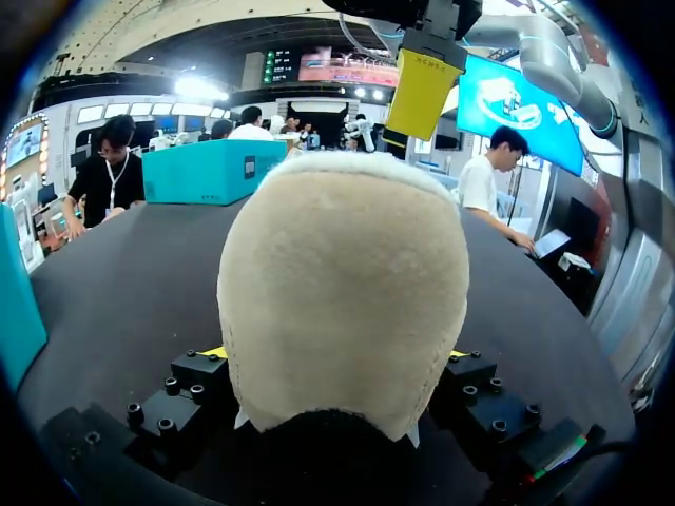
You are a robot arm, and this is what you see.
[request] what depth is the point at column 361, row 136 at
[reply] I'd estimate 307.3 centimeters.
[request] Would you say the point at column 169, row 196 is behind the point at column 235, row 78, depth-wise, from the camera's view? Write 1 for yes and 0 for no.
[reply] 0
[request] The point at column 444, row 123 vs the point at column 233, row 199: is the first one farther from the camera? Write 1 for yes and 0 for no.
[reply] 1
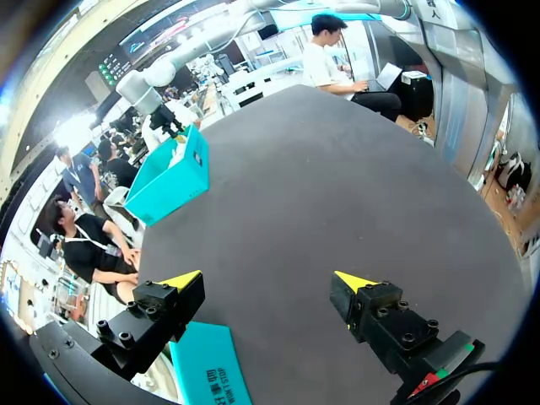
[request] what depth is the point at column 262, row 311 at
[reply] I'd estimate 27.5 centimeters.
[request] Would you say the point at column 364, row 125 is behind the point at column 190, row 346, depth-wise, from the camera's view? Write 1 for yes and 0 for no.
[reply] 1
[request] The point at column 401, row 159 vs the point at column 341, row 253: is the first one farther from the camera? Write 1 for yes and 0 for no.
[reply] 1
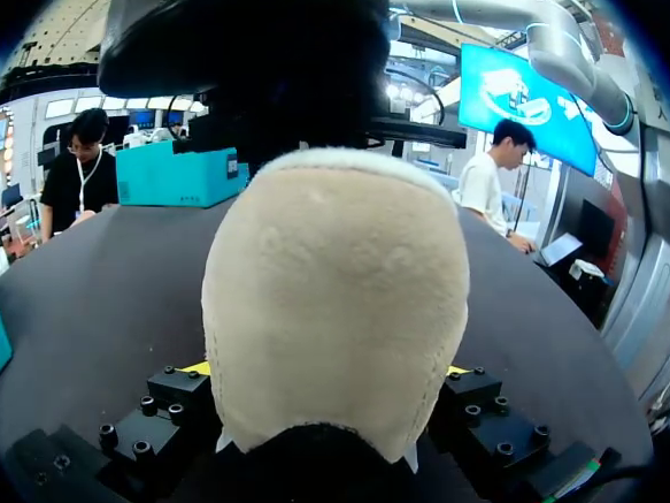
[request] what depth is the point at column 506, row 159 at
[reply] I'd estimate 91.0 centimeters.
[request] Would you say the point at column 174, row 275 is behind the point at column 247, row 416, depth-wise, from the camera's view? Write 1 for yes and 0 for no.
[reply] 1
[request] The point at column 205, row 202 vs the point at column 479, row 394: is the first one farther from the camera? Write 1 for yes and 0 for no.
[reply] 1
